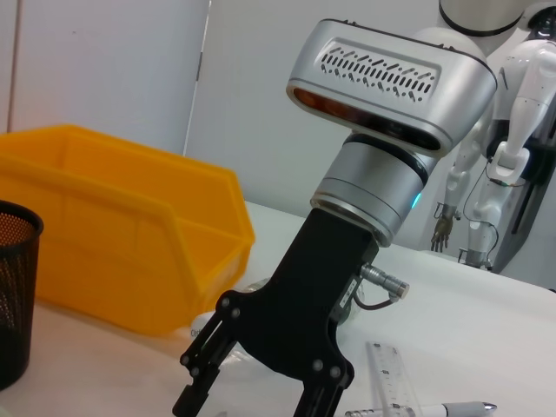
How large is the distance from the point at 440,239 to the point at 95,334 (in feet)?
7.136

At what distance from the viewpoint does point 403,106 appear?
0.744 feet

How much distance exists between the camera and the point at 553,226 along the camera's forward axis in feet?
6.223

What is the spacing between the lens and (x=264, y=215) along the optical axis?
31.45 inches

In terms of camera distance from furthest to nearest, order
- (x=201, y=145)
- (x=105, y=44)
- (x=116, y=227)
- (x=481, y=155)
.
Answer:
(x=481, y=155) > (x=201, y=145) > (x=105, y=44) > (x=116, y=227)

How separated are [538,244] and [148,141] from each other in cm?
165.7

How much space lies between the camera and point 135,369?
0.393m

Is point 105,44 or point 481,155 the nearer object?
point 105,44

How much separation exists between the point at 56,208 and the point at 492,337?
0.455 m

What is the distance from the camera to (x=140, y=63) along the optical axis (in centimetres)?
66.3

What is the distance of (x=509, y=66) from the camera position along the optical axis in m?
1.894

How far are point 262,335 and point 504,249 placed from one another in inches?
75.81

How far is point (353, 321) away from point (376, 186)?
0.302 m

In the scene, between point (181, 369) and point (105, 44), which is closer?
point (181, 369)

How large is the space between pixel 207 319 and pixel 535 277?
74.05 inches

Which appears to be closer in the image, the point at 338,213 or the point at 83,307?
the point at 338,213

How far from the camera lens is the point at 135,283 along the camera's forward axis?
0.415 meters

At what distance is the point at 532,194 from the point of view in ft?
6.264

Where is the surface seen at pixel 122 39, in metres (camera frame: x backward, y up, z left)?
(-0.605, 0.194, 0.171)

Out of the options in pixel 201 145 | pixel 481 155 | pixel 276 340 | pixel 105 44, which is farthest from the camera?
pixel 481 155

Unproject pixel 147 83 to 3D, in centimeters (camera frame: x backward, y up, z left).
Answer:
(-69.8, 16.7, 16.4)

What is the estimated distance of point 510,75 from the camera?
1.886 metres

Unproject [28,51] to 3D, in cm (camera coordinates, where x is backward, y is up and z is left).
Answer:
(-46.6, 13.9, 21.3)
